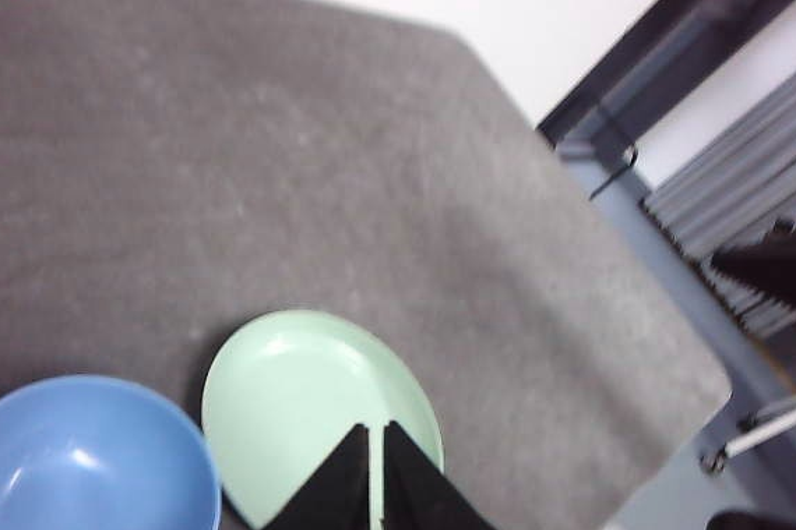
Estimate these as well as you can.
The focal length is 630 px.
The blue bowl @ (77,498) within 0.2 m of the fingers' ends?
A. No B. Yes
A
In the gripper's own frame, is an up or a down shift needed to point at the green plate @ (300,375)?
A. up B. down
B
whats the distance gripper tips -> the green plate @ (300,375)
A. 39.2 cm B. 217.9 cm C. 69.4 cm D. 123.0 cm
A
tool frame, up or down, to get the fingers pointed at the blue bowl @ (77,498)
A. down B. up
A
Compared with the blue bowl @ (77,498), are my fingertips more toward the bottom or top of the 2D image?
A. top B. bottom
A
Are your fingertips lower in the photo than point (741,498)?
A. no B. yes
A
